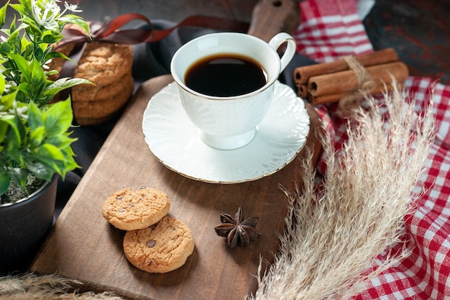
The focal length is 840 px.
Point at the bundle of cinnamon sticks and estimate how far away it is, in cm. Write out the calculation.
Position in the image: (349, 77)
Endpoints: (297, 87), (406, 67)
Size in pixels = √((406 − 297)² + (87 − 67)²) = 111 px
True size ≈ 10.7 cm
Distance = focal length × true size / size in pixels = 840 × 10.7 / 111 = 81.0 cm
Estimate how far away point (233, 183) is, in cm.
68.9
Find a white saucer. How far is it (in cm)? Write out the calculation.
Position in the image: (220, 162)
Endpoints: (145, 140), (305, 139)
Size in pixels = √((305 − 145)² + (140 − 139)²) = 160 px
True size ≈ 13.5 cm
Distance = focal length × true size / size in pixels = 840 × 13.5 / 160 = 70.9 cm
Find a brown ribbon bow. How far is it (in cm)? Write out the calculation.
Position in the image: (131, 36)
Endpoints: (54, 50), (247, 23)
Size in pixels = √((247 − 54)² + (50 − 23)²) = 195 px
True size ≈ 18.0 cm
Distance = focal length × true size / size in pixels = 840 × 18.0 / 195 = 77.5 cm
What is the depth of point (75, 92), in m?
0.738
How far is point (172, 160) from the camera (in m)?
0.695
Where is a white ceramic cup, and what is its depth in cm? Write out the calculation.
Position in the image: (236, 108)
Endpoints: (203, 142), (254, 37)
Size in pixels = √((254 − 203)² + (142 − 37)²) = 117 px
True size ≈ 9.6 cm
Distance = focal length × true size / size in pixels = 840 × 9.6 / 117 = 68.9 cm
